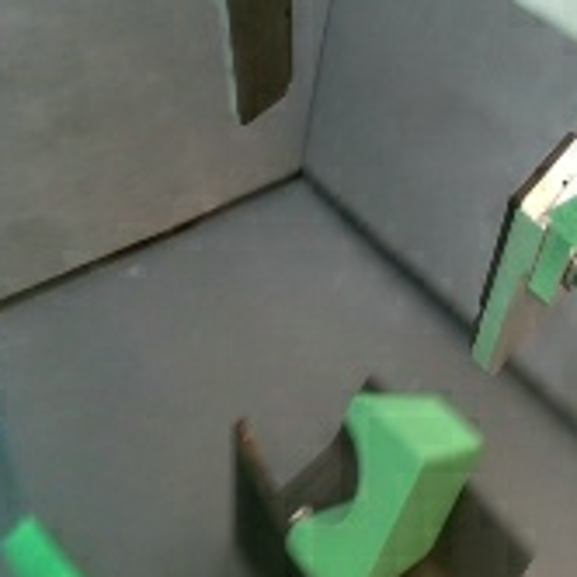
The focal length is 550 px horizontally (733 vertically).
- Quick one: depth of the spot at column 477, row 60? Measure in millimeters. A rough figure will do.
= 463
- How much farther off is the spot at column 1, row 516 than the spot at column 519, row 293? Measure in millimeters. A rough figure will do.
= 64
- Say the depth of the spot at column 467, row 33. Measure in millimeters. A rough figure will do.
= 474
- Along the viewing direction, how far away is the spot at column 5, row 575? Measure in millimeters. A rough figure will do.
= 196
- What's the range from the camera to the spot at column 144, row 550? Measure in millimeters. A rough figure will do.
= 295
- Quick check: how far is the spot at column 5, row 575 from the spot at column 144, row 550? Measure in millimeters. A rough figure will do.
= 106
